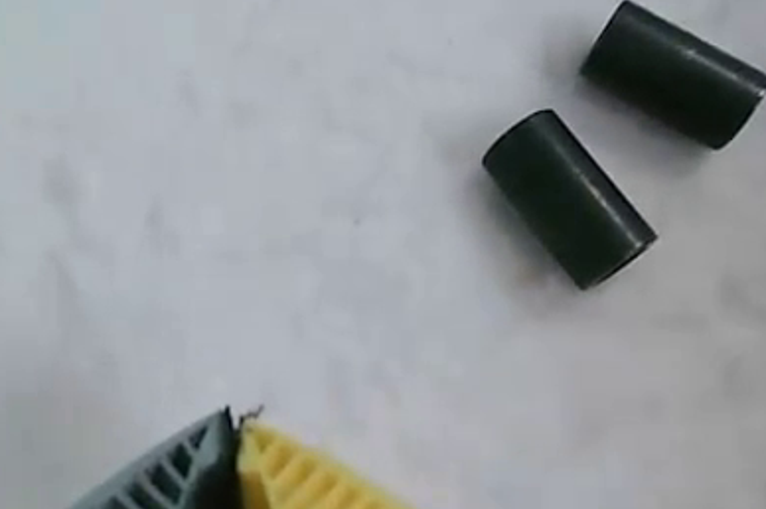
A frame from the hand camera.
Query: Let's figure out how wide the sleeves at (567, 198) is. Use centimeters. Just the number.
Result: 1.8
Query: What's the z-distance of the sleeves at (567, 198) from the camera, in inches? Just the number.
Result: 7.1
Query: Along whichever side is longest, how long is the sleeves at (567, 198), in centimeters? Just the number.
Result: 3.6
